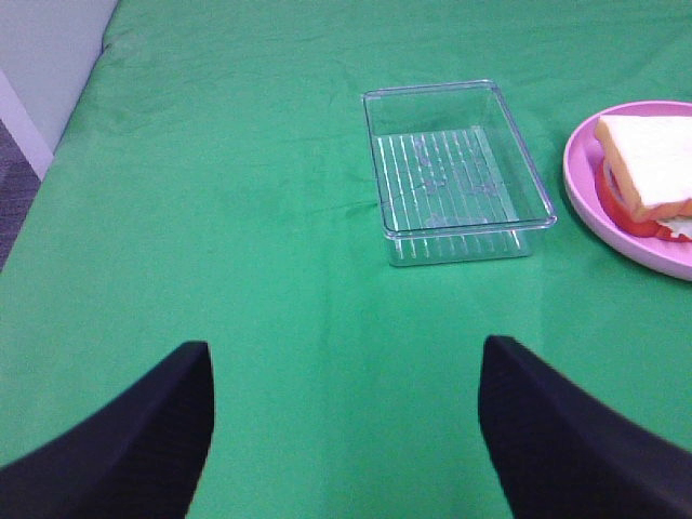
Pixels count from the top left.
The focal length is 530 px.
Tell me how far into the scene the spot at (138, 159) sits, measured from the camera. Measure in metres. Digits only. 0.542
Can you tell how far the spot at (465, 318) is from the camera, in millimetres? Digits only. 408
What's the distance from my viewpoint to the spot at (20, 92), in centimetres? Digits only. 50.9
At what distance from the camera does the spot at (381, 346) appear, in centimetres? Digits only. 39.6
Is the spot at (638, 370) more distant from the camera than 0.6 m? no
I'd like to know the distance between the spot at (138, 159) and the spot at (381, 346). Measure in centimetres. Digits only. 32.0
